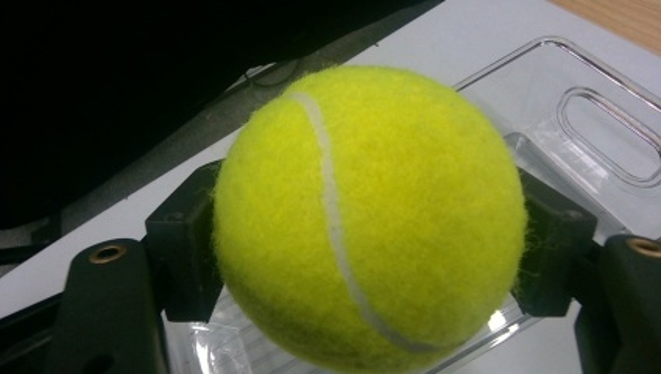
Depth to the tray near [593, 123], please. 21.2 cm
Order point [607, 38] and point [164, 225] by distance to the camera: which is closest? Point [164, 225]
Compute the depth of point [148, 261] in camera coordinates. 7.0 cm
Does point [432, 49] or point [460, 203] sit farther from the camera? Point [432, 49]
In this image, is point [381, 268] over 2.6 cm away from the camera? Yes
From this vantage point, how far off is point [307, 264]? 5.8 cm
